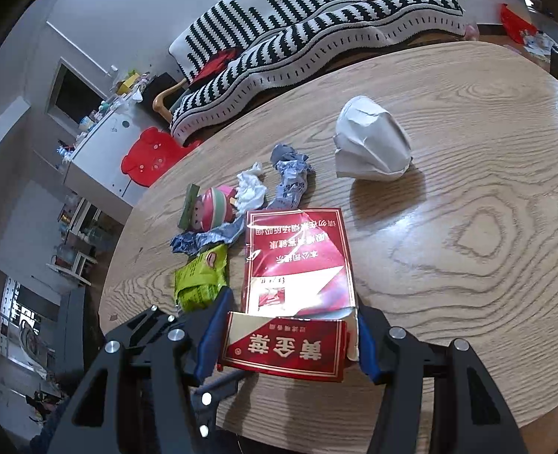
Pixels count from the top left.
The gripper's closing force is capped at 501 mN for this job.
Input: Pick the nearer of the crumpled white paper bag seen at <372, 142> and the red cigarette carton seen at <297, 265>.
Output: the red cigarette carton
Input: How far is pixel <348, 74> to the red cigarette carton seen at <297, 265>? Roughly is fine.
Output: 0.38 metres
Input: How far do you reckon pixel <306, 236> is from the crumpled white paper bag seen at <372, 142>? Roughly is fine.
Output: 0.09 metres
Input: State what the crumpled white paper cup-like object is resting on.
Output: The crumpled white object is on the wooden table.
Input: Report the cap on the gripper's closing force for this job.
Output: The gripper's closing force is capped at 501 mN.
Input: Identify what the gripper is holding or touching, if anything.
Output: A red box with white Chinese characters
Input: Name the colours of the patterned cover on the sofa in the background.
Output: Black and white
